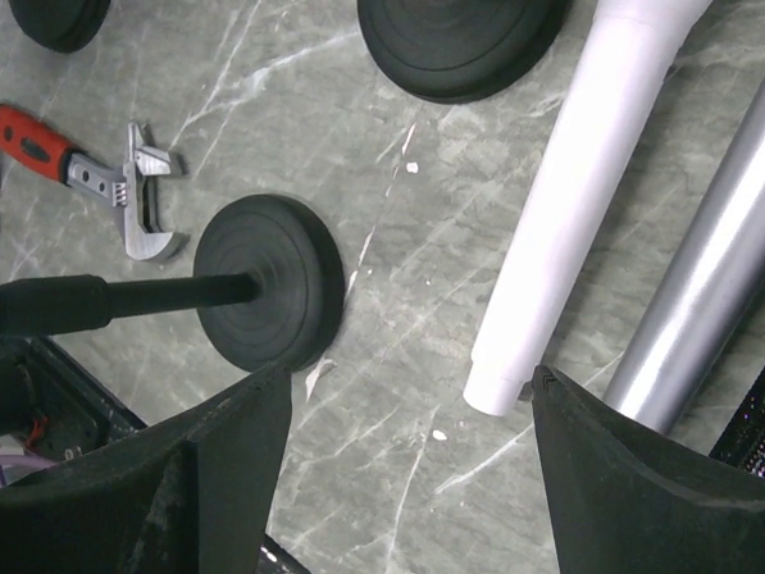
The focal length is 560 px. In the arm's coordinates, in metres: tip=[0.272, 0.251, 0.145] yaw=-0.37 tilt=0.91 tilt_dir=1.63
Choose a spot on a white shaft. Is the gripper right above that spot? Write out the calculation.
White shaft: pixel (641, 28)
Spot straight below the gripper: (535, 333)
Offset right in the picture ≈ 0.044 m
Offset up in the picture ≈ 0.117 m
Picture right, in the arm's axes = (cos(yaw), sin(yaw)) = (cos(-0.37), sin(-0.37)) = (0.932, -0.362)
Picture up, in the arm's axes = (-sin(yaw), cos(yaw)) = (0.362, 0.932)
Move = offset right * picture right + offset up * picture up = 0.044 * (0.932, -0.362) + 0.117 * (0.362, 0.932) = (0.083, 0.093) m
Target = tip + move = (0.272, 0.251) + (0.083, 0.093) = (0.355, 0.344) m
Distance to move = sqrt(0.083^2 + 0.093^2) = 0.125 m
Lined up (within 0.02 m)? 0.125 >= 0.02, so no
